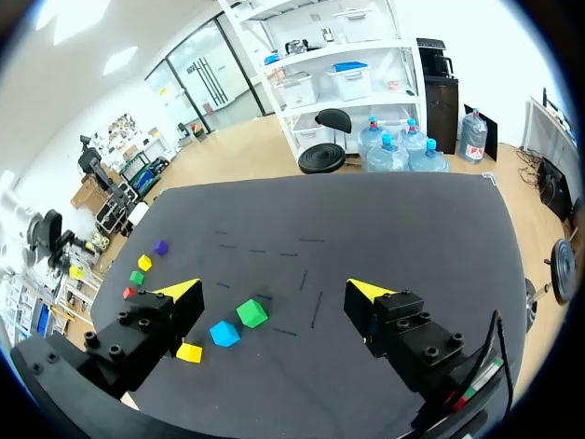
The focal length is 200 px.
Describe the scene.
Two black gripper parts with yellow tips reach over a dark table with small colored cubes and short dark strips on it. Behind the table is a bright room with a white shelf of bins, large water bottles, stools and a glass door. Other equipment and cardboard boxes stand along the left side.

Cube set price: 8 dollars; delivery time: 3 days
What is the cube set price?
The cube set costs 8 dollars.

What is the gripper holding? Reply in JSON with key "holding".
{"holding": null}

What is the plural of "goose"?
Geese

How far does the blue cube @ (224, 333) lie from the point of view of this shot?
Roughly 24.3 cm.

